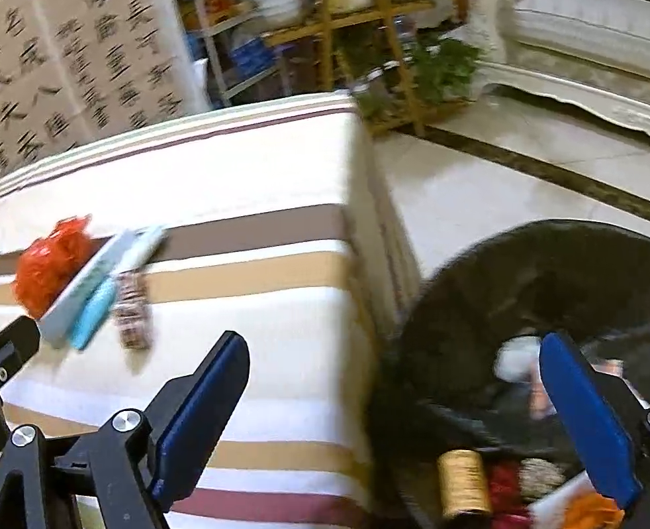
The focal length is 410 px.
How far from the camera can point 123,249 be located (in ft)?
0.804

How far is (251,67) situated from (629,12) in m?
1.360

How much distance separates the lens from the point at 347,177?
0.855 ft

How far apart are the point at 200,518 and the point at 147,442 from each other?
86 mm

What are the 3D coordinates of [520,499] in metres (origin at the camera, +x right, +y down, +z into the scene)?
(0.111, 0.147, 0.198)

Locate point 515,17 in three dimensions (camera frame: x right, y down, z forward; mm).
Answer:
(638, -863, 1122)

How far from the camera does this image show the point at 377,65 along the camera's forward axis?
4.216ft

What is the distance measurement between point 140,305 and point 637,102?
4.885 ft

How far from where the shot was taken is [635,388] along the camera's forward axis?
0.230 metres

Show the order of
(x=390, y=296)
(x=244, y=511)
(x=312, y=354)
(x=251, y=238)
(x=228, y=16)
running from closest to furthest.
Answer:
(x=244, y=511) < (x=312, y=354) < (x=251, y=238) < (x=390, y=296) < (x=228, y=16)

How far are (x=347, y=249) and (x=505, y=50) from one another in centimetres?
145.9

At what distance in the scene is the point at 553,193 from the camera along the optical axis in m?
1.062

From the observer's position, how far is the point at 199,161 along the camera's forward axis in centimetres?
31.9

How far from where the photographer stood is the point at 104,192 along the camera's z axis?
327 mm

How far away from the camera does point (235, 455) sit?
0.149m

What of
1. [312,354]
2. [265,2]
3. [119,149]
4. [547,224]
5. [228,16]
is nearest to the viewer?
[312,354]

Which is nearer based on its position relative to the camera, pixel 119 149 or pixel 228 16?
pixel 119 149

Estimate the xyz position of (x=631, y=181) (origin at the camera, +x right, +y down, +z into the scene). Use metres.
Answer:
(0.962, -0.251, 1.010)

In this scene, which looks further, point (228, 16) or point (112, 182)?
point (228, 16)

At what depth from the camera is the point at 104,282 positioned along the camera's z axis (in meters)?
0.231

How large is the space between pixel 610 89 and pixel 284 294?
4.672 feet

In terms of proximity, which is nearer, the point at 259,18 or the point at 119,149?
the point at 119,149

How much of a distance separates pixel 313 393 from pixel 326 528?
2.20 inches
